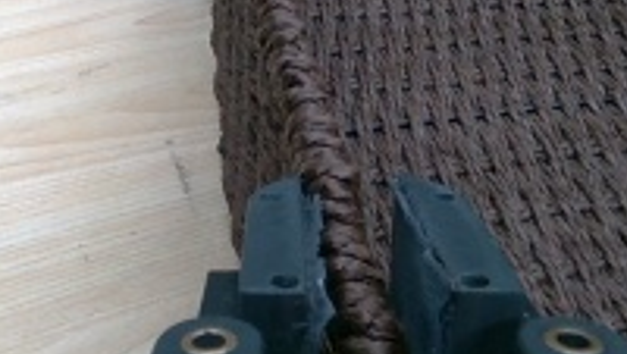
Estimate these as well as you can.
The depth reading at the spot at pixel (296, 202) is 0.099 meters.
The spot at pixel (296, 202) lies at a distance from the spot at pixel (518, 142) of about 0.184 meters.
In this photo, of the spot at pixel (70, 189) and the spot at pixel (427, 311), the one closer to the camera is the spot at pixel (427, 311).
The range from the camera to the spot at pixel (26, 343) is 0.215 meters.
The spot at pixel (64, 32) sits 0.318 meters from the camera.
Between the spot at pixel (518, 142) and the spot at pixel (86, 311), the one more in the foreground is the spot at pixel (86, 311).
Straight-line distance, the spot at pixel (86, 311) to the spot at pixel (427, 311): 0.169 meters.
